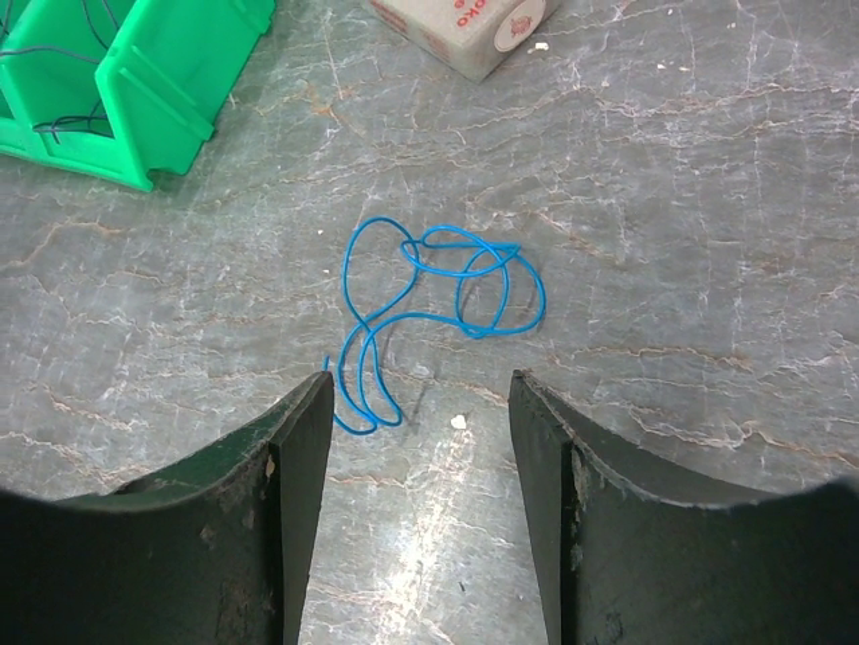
Query: So is the green plastic divided bin near (175, 59) left of the fingers, or right of them? Reply in plain English.
Result: Left, no doubt.
Query: How far is the green plastic divided bin near (175, 59) beyond where the jaws currently end, along the gripper axis? Reply in plain English.
Result: Looks like 25.0 cm.
